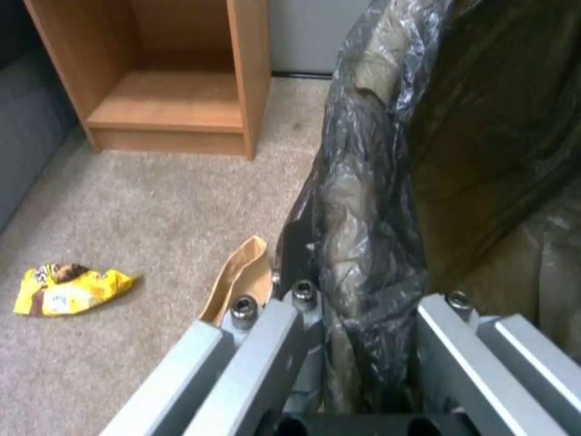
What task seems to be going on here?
The robot seems to be handling a dark plastic bag, perhaps to clear up litter from the floor.
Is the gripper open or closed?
It is open.
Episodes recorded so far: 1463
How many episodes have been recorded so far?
So far, 1463 episodes have been recorded.
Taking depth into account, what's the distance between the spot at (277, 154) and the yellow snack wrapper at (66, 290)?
44.2 cm.
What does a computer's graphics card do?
It produces the images that are shown on the screen.
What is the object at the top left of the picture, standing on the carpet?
A wooden shelf unit
